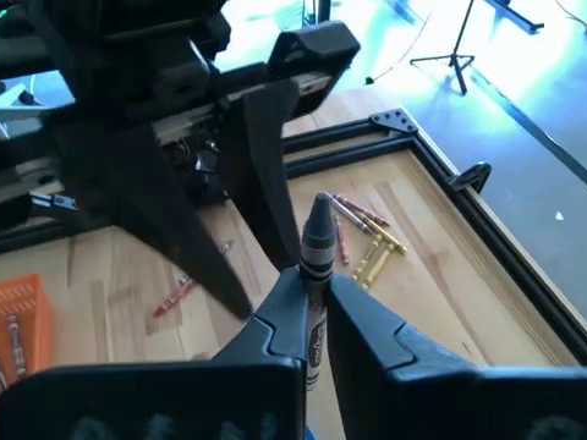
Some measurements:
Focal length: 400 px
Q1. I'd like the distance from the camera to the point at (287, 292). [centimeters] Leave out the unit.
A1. 8.9

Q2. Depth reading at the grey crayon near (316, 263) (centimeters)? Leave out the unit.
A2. 9.4

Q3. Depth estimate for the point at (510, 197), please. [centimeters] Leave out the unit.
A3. 175.1

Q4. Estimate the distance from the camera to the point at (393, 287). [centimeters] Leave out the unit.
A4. 50.0

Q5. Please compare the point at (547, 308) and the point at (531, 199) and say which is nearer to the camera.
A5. point at (547, 308)

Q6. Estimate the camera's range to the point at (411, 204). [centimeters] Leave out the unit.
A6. 58.4

